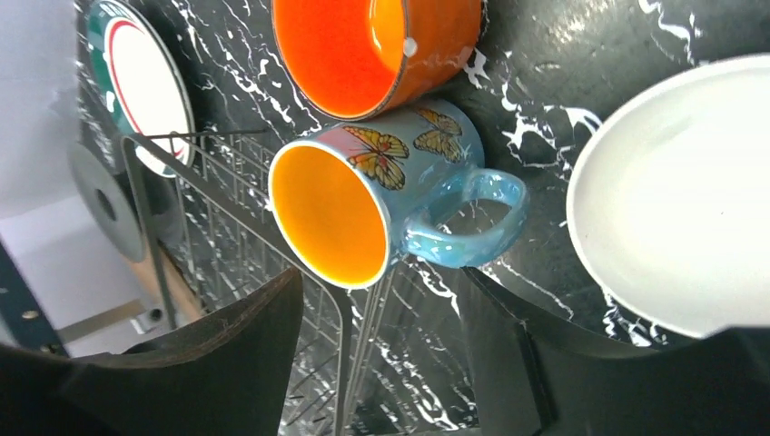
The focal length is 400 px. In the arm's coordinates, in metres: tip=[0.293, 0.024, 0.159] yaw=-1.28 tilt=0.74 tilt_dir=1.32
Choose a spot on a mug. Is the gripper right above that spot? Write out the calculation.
Mug: at (370, 181)
Going straight down, the gripper lands at: (495, 171)
Error right in the image ≈ -0.024 m
Error up in the image ≈ 0.018 m, after correcting for the viewing angle (in raw pixels, the point is below the landing spot)
Image right, in the arm's axes = (cos(yaw), sin(yaw)) = (cos(-1.28), sin(-1.28)) = (0.287, -0.958)
Image up, in the arm's axes = (-sin(yaw), cos(yaw)) = (0.958, 0.287)
Move = error right × image right + error up × image up = -0.024 × (0.287, -0.958) + 0.018 × (0.958, 0.287) = (0.010, 0.028) m
Goal = tip + move = (0.293, 0.024) + (0.010, 0.028) = (0.303, 0.052) m
Distance to move = √(0.010² + 0.028²) = 0.030 m
Lined up (within 0.02 m)? 0.030 ≥ 0.02, so no
